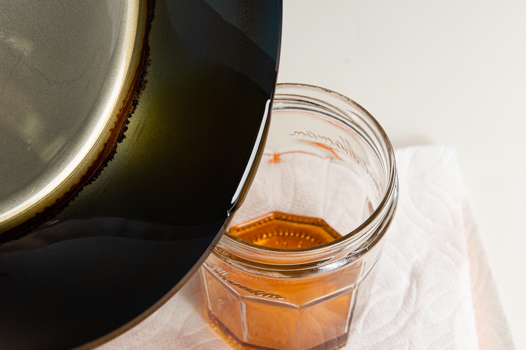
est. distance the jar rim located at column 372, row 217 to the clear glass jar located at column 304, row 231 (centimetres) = 7.7
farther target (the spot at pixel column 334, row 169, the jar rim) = spot at pixel column 334, row 169
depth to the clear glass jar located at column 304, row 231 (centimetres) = 40.7
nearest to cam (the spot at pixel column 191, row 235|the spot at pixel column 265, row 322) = spot at pixel column 191, row 235
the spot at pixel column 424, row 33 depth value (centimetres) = 51.6
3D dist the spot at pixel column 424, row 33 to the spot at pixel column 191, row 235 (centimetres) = 28.5
